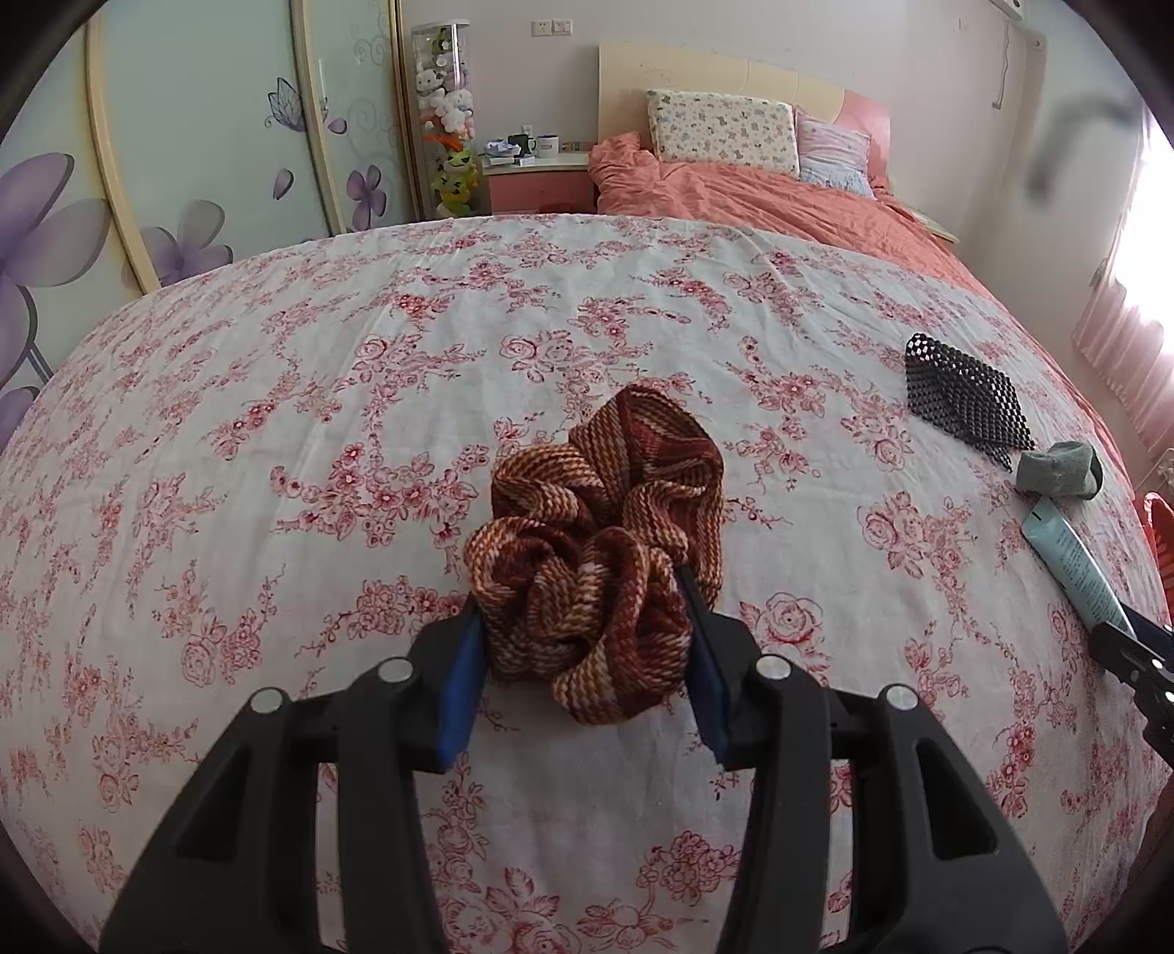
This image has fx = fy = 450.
From the image, the width of the scrunchie is estimated at 2.6 inches.
Between the scrunchie and the bed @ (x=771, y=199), the nearer to the camera turns out to be the scrunchie.
The camera's distance to the floral cloth comes out to 6.5 inches.
